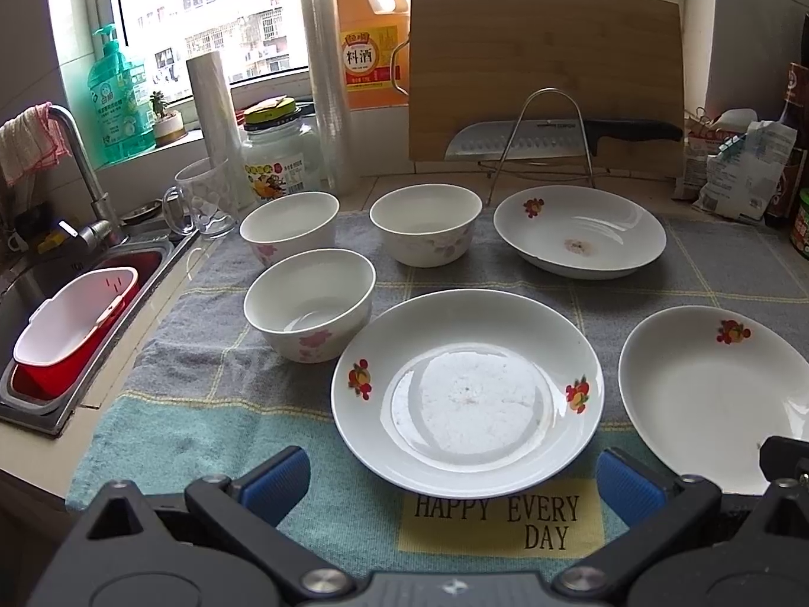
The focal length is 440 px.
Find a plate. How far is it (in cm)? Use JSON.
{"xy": [470, 393], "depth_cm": 30.8}
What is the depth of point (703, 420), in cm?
27.7
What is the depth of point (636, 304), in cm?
37.9
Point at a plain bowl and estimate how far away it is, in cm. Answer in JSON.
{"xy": [309, 302], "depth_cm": 37.2}
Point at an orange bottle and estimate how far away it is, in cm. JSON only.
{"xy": [371, 3], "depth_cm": 45.6}
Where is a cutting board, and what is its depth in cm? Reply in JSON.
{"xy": [487, 43], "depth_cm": 44.6}
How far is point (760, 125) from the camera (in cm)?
41.4
